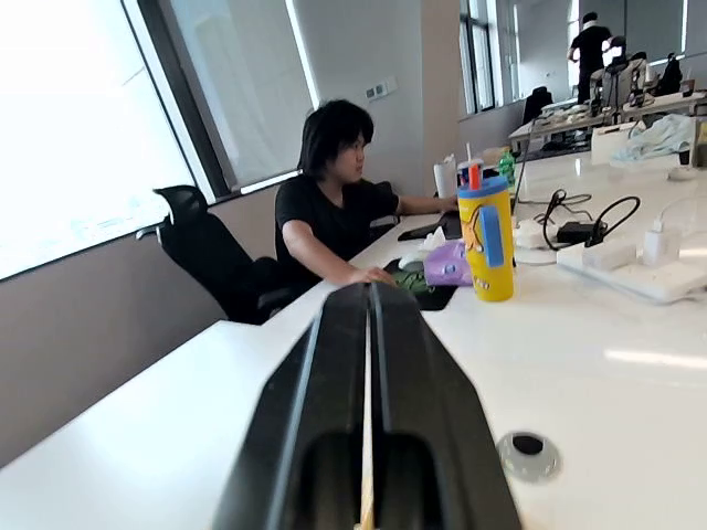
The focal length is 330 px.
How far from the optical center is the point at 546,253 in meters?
0.734

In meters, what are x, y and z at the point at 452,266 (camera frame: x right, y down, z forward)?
(0.195, -0.030, 0.698)

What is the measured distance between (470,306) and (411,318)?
0.585 meters

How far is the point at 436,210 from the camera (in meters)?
1.322

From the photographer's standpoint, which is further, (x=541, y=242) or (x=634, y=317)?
(x=541, y=242)

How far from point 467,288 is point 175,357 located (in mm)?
650

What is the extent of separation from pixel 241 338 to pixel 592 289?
27.13 inches

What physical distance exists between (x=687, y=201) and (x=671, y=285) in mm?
471

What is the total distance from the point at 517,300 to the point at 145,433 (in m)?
0.652

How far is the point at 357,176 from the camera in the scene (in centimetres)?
108.3

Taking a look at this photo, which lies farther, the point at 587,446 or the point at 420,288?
the point at 420,288

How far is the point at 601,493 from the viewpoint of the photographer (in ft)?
0.925

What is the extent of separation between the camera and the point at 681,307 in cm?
47.0

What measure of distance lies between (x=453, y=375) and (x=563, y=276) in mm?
676

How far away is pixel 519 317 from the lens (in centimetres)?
55.0

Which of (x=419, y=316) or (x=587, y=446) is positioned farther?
(x=587, y=446)

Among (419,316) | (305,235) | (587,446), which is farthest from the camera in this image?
(305,235)

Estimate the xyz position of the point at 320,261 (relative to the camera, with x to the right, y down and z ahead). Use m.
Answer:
(-0.099, -0.053, 0.876)

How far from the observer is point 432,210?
1.330 metres

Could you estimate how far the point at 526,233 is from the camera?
2.537 ft

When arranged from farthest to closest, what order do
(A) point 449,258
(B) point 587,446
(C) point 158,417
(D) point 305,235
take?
(D) point 305,235 → (A) point 449,258 → (C) point 158,417 → (B) point 587,446

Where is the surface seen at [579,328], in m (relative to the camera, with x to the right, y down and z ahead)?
(0.321, 0.069, 0.489)

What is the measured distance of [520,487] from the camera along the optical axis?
0.304m
